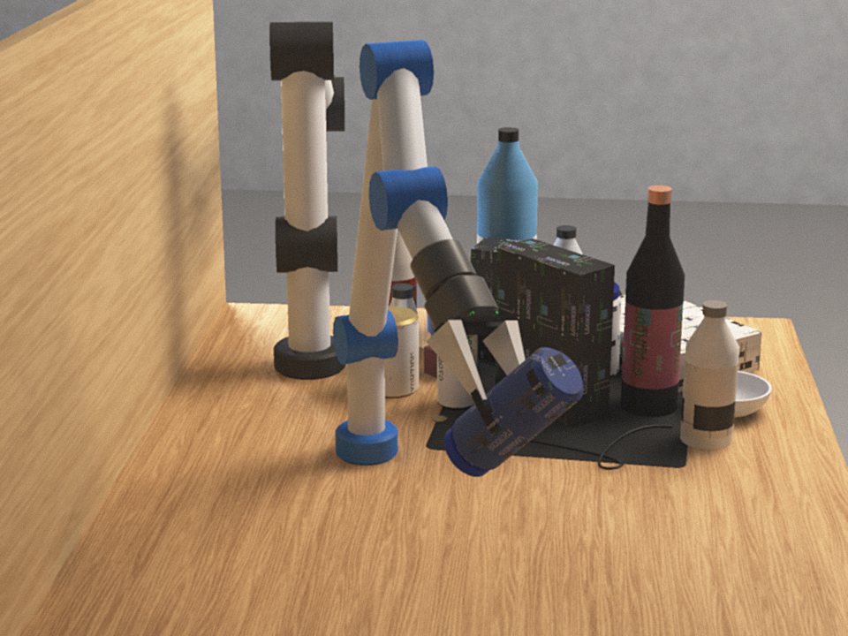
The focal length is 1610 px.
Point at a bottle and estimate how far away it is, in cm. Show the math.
Pixel: (653, 316)
Opposite edges: (648, 416), (660, 185)
Span in pixels = √((660 - 648)² + (416 - 185)²) = 231 px
Real span ≈ 30.8 cm
Depth = focal length · real span / span in pixels = 1610 · 30.8 / 231 = 214.7 cm
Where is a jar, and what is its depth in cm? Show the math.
Pixel: (514, 412)
Opposite edges: (451, 462), (573, 362)
Span in pixels = √((573 - 451)² + (462 - 362)²) = 158 px
Real span ≈ 15.7 cm
Depth = focal length · real span / span in pixels = 1610 · 15.7 / 158 = 160.0 cm
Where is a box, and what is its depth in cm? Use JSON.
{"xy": [561, 314], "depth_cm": 205.6}
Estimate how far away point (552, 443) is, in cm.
203.1
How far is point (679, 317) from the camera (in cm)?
209.0
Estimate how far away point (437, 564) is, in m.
1.744
